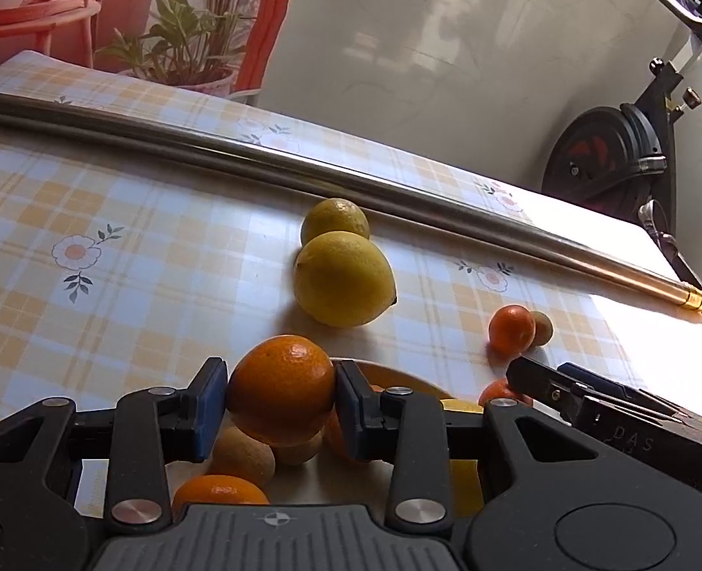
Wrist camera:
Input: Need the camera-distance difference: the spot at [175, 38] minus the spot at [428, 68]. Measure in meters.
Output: -0.50 m.
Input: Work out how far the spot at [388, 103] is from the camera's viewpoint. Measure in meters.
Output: 1.45 m.
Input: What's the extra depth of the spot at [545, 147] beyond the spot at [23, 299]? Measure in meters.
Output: 1.35 m.
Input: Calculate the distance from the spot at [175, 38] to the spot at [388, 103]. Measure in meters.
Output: 0.76 m.
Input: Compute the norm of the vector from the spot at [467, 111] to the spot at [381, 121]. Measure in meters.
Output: 0.29 m.
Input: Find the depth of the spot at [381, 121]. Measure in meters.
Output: 1.50 m.
